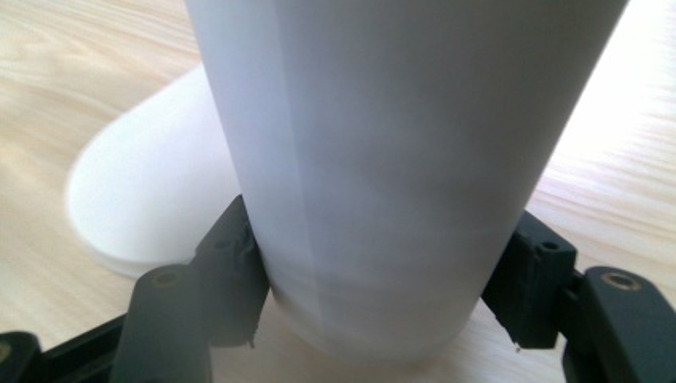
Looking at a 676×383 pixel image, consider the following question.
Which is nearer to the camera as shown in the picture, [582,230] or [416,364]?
[416,364]

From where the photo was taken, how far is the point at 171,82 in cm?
20.7

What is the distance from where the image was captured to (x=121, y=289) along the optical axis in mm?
125

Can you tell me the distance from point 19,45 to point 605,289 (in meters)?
0.345

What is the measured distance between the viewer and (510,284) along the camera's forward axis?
7.6 cm

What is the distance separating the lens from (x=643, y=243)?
127mm

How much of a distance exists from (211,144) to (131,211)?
0.143ft

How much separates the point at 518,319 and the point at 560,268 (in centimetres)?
1.5

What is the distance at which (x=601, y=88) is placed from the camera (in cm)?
18.2

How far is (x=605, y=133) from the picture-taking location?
0.530 feet

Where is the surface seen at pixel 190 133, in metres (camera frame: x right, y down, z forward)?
(-0.069, -0.027, 0.163)

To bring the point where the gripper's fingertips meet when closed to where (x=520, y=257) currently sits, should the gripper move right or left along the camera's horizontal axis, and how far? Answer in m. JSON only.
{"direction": "right", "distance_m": 0.030}

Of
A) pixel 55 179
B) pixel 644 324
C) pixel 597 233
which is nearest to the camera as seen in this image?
pixel 644 324

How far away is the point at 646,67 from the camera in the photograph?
0.187 meters

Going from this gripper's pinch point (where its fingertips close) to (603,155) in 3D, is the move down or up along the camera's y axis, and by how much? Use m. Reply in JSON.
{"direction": "up", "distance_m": 0.022}

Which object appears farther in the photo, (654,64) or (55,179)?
(654,64)

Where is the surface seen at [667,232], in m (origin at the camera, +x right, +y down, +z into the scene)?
(0.123, 0.015, 0.128)

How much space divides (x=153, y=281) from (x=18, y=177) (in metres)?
0.154

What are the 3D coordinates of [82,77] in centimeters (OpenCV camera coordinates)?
(-15.9, -7.1, 21.4)

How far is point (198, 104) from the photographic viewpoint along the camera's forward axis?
177 mm

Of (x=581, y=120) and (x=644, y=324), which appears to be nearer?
(x=644, y=324)

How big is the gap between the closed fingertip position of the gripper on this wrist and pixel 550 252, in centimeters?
5.6

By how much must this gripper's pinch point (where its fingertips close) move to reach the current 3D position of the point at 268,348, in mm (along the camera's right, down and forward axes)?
(-31, 45, 0)

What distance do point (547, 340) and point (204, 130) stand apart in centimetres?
15.4

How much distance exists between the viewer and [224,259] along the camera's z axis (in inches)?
2.77

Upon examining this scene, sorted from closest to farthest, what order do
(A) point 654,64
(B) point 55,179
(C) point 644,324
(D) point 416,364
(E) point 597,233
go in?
(C) point 644,324 < (D) point 416,364 < (E) point 597,233 < (B) point 55,179 < (A) point 654,64

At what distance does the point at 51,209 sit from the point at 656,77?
0.301 metres
